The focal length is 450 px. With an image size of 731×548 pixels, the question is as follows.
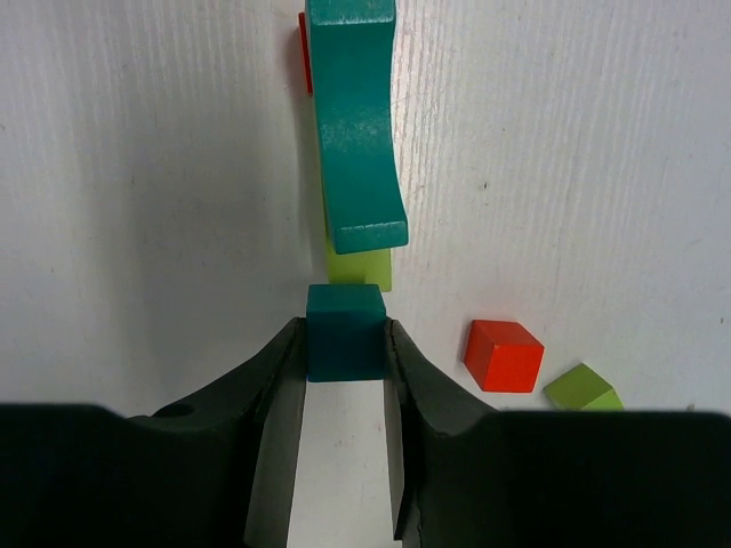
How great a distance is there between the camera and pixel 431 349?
218 millimetres

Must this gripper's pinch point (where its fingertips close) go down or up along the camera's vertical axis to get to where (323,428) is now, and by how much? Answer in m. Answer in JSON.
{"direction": "down", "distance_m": 0.058}

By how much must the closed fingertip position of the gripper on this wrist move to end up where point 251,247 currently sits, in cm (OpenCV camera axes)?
(-4.2, -3.1, 3.9)

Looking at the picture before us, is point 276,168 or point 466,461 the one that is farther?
point 276,168

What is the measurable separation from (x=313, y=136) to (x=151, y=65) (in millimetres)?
63

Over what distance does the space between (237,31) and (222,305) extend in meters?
0.108

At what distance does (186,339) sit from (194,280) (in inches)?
1.12

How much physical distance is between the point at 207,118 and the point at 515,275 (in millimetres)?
150

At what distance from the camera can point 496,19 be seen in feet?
0.571

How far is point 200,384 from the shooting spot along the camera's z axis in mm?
206

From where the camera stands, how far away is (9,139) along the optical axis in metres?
0.163

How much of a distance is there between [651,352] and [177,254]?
24.3 centimetres

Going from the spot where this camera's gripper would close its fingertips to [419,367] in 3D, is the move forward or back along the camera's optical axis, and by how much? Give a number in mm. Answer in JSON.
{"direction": "back", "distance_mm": 48}

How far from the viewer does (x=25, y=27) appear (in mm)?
153

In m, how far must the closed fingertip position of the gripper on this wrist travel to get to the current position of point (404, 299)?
0.063

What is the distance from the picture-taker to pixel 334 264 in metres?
0.171

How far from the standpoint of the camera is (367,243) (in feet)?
0.476

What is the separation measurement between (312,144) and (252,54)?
0.039m

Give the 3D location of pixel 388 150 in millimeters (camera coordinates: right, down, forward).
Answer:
(8, -43, 148)

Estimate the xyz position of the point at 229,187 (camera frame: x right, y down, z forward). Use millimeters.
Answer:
(-55, -37, 180)

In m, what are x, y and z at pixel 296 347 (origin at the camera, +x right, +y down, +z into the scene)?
(-0.018, 0.018, 0.119)

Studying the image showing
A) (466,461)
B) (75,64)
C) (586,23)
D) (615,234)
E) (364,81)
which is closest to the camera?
(466,461)

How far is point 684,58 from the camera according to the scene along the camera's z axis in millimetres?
190

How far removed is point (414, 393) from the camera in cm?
8.6

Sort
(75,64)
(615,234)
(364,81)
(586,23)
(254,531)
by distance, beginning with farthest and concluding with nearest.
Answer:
(615,234) > (586,23) > (75,64) > (364,81) > (254,531)

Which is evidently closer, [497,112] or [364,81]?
[364,81]

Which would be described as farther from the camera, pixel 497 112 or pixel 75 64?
pixel 497 112
